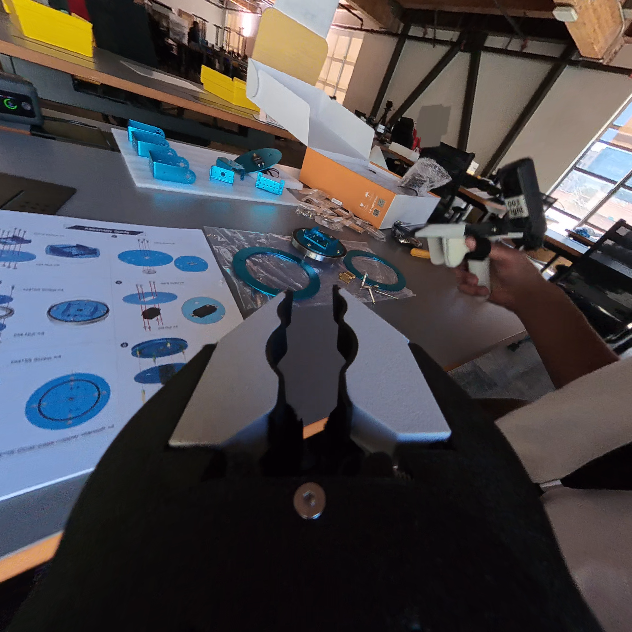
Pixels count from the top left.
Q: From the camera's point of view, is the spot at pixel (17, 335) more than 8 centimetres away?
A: yes
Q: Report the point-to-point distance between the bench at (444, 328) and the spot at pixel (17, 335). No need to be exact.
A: 46 centimetres
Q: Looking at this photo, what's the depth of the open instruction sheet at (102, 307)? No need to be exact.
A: 23 centimetres
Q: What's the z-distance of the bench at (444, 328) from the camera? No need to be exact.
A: 40 centimetres
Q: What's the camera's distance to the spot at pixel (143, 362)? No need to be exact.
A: 20 centimetres
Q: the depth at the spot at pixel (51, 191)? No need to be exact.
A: 33 centimetres
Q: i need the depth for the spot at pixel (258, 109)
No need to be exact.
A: 153 centimetres
